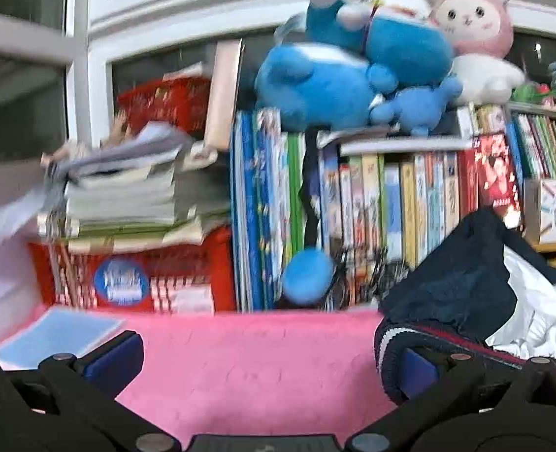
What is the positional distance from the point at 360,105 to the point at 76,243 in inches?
17.20

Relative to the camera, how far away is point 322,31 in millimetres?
492

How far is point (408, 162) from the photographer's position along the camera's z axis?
0.510 m

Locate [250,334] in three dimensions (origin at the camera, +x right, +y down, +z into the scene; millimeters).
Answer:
(-34, 138, 454)

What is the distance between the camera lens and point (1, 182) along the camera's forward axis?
1.609 ft

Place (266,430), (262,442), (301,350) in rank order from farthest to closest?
(301,350) → (266,430) → (262,442)

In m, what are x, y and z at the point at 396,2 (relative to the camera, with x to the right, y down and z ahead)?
(0.225, -0.424, 0.578)

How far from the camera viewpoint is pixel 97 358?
98 millimetres

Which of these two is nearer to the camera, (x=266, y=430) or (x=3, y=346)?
(x=266, y=430)

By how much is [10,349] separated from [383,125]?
0.630 m

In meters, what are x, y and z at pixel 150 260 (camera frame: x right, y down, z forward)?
(-0.186, 0.048, 0.513)

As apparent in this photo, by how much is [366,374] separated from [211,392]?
0.160 m

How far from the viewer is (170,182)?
44.1 cm

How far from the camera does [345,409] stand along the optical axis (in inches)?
11.71

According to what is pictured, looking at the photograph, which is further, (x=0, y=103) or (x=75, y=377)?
(x=0, y=103)

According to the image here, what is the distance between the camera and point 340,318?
1.541 feet

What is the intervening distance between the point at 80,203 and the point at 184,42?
0.403 meters

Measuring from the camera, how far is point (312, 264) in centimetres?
48.0

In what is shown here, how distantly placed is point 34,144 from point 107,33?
305mm

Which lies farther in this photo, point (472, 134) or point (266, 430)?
point (472, 134)

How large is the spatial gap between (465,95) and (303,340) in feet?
1.451

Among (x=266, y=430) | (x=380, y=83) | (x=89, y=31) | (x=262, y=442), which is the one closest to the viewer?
(x=262, y=442)

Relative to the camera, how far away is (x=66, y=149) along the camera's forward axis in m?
0.579
